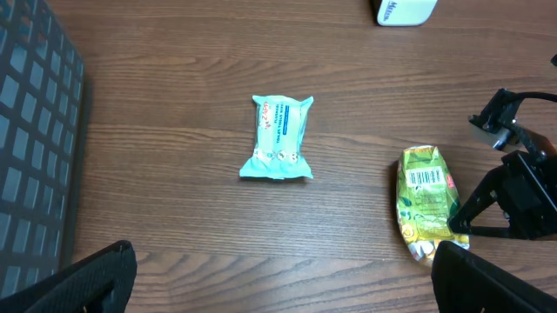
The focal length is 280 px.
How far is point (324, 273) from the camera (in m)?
0.317
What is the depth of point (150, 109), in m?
0.394
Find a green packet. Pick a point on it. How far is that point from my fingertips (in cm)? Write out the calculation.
Where the fingertips would meet: at (276, 257), depth: about 9.5 cm
Green packet: at (428, 203), depth: about 31.3 cm
Ahead = object depth - fingertip depth = 31.3 - 9.5 = 21.8 cm
Right of the fingertips: about 16.6 cm
Down from the fingertips: about 1.7 cm
Distance = sqrt(ahead^2 + right^2 + down^2) = sqrt(21.8^2 + 16.6^2 + 1.7^2) = 27.5 cm
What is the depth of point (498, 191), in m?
0.257
